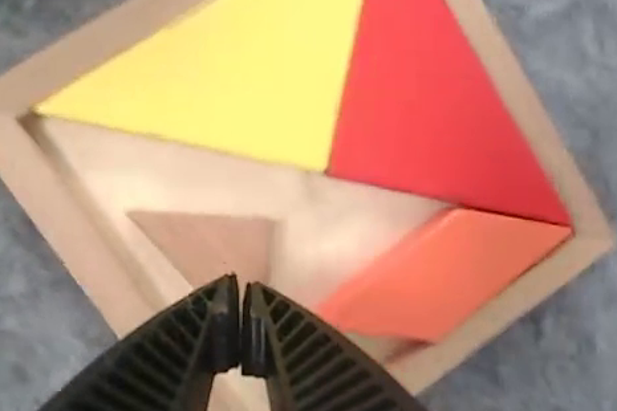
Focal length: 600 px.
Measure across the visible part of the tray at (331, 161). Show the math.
Real size ≈ 12.5 cm
Endpoints: (93, 302), (512, 55)
Apparent size = √((512 − 93)² + (302 − 55)²) = 486 px
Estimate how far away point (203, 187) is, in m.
0.148
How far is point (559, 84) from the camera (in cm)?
16.8
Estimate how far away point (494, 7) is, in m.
0.164
